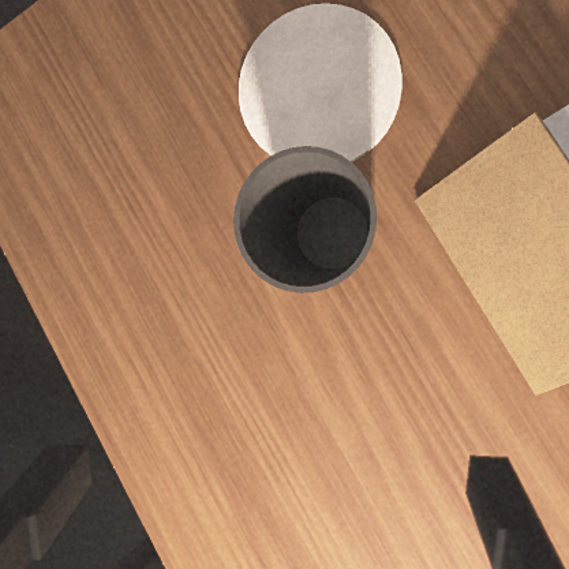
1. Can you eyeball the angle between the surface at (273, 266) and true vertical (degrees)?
~8°
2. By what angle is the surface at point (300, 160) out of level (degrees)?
~81°
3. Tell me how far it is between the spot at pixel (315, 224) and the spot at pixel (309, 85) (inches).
~3.4 inches
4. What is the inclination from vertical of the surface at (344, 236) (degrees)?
~90°
